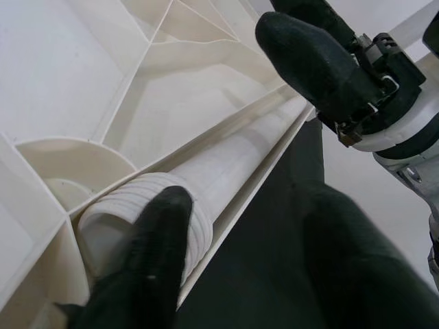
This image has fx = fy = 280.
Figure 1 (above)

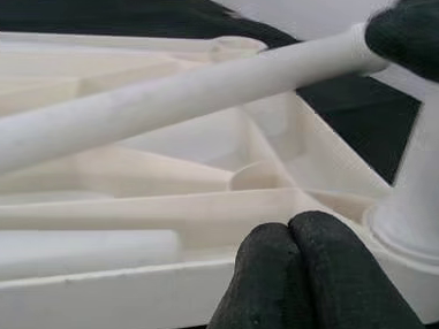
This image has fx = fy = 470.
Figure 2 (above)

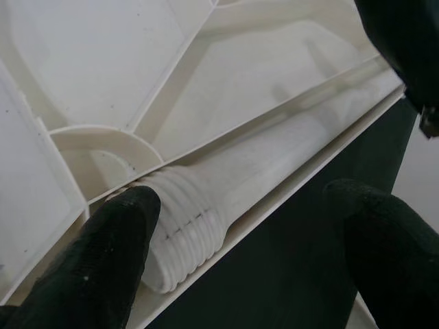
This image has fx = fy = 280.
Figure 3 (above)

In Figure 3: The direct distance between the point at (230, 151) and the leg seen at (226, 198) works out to 2.9 cm.
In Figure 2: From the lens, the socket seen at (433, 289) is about 19.8 cm away.
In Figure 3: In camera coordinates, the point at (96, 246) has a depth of 6.4 cm.
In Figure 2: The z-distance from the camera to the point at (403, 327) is 5.9 cm.
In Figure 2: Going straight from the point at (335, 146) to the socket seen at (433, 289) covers 10.3 cm.
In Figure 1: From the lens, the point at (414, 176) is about 18.0 cm away.
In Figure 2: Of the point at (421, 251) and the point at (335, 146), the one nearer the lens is the point at (421, 251).
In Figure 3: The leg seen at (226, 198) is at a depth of 12.7 cm.
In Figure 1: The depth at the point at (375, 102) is 13.9 cm.
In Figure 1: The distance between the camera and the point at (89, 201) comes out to 9.6 cm.
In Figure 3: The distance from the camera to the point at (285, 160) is 16.4 cm.
